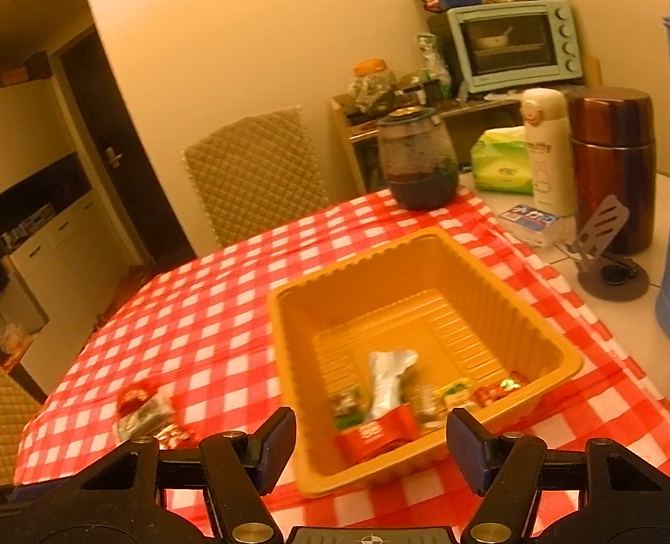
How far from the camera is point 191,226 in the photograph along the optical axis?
1605 mm

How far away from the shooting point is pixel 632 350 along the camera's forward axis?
0.294 m

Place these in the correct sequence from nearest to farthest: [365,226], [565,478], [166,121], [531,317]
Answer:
[565,478]
[531,317]
[365,226]
[166,121]

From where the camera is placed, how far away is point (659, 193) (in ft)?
1.611

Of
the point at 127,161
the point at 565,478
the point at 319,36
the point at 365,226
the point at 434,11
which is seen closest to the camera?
the point at 565,478

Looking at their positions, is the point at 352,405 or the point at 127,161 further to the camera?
the point at 127,161

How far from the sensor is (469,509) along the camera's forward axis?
236 mm

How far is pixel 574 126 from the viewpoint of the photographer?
0.394m

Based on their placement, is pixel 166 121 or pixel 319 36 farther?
pixel 166 121

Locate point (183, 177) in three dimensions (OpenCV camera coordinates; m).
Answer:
(-0.605, -0.386, 1.510)

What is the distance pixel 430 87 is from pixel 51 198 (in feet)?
8.912

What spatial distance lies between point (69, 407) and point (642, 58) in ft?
5.057

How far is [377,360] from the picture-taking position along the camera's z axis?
1.188 ft

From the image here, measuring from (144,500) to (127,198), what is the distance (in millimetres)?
3534

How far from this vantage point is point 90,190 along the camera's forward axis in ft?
9.261

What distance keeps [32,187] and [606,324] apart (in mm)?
3138

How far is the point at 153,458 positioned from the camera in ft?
0.249

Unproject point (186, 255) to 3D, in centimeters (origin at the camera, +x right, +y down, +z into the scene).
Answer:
(-120.5, -15.7, 315.7)

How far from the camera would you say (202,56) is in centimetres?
130.7

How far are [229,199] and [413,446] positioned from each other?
1222 millimetres

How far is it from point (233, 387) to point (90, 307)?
258.2cm

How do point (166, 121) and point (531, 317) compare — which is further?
point (166, 121)

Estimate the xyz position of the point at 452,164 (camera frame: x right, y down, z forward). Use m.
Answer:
(0.188, -0.179, 0.631)
